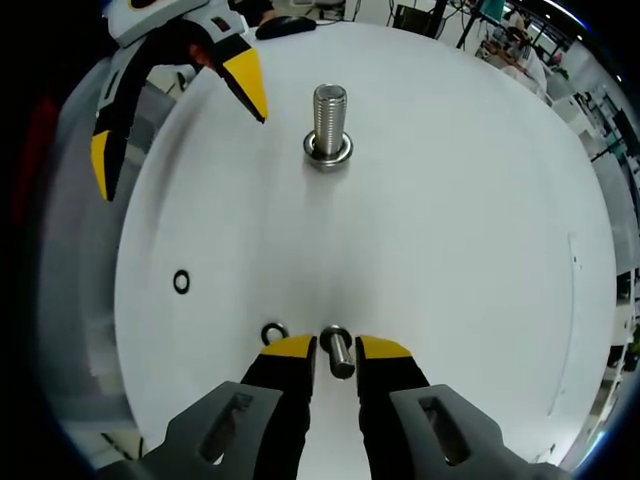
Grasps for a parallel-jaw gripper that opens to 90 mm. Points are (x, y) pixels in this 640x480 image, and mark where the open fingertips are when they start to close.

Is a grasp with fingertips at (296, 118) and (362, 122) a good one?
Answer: Yes

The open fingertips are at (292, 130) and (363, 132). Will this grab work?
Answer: Yes

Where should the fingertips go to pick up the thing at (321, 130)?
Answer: [[304, 131], [352, 126]]

